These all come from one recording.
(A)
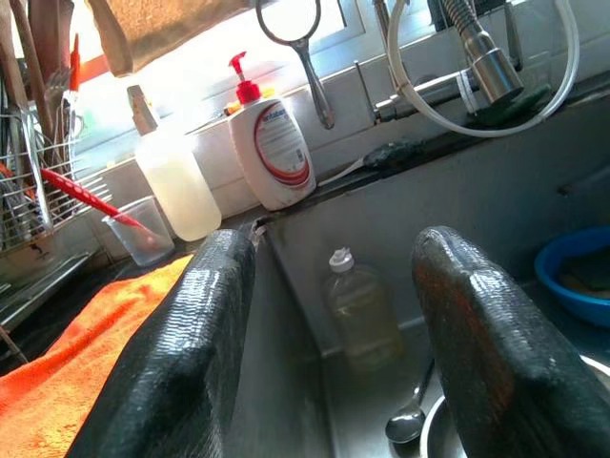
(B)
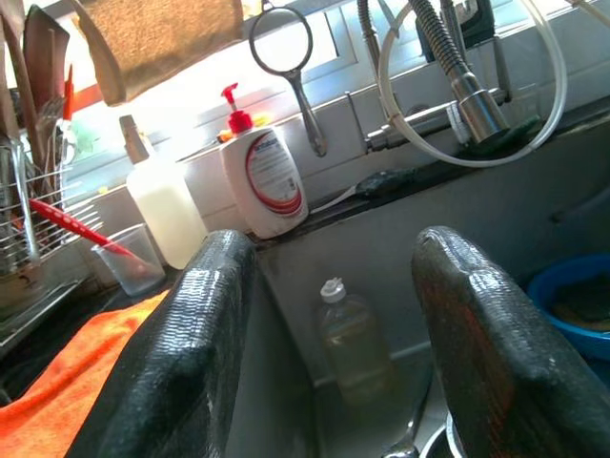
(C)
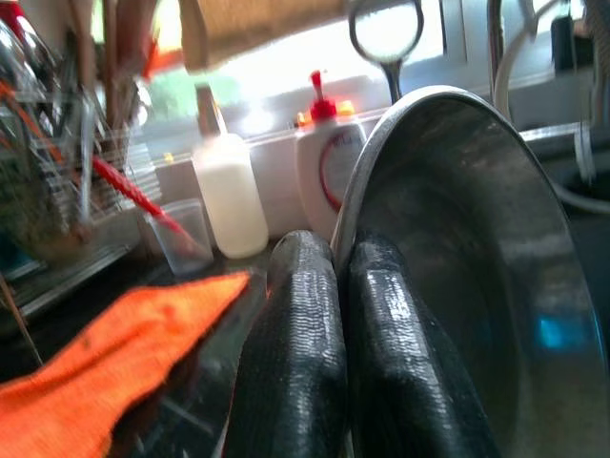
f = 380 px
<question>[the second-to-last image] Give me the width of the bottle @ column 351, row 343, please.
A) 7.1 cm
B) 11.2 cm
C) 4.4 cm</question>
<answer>A)</answer>
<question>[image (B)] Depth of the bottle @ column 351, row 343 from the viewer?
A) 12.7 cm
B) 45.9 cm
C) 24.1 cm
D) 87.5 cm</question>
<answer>B)</answer>
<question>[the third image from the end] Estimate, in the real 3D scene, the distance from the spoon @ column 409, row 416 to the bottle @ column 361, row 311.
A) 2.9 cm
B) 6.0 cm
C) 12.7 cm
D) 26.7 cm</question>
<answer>C)</answer>
